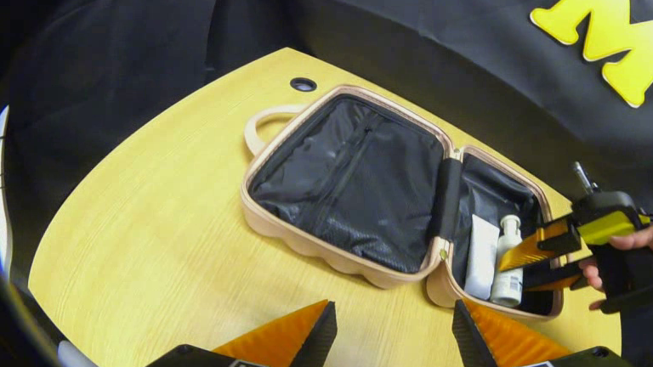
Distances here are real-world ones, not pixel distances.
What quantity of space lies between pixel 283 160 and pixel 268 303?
0.174m

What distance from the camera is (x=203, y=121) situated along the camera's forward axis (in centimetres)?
37.4

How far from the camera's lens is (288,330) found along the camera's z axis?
10.7 cm

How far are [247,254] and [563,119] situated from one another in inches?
23.87

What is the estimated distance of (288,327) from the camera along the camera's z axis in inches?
4.34

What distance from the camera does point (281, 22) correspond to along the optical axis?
490mm

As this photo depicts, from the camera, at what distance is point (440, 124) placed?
1.680 feet

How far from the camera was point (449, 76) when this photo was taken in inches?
17.32

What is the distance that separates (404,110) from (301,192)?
8.94 inches

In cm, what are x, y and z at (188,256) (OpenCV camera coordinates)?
(-15.4, 8.4, 25.4)

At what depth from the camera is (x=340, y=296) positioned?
0.267 metres

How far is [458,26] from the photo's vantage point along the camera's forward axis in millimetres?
357

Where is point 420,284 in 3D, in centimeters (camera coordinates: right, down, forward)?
(10.8, 14.1, 29.2)

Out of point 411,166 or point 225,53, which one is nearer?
point 411,166

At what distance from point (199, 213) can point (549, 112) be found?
61.8 centimetres

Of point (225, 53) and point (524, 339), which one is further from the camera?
point (225, 53)

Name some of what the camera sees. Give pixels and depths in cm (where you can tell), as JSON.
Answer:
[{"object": "table", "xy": [150, 257]}, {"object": "opened suitcase", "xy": [345, 240], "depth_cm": 26.6}]

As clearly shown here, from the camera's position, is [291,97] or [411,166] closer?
[411,166]
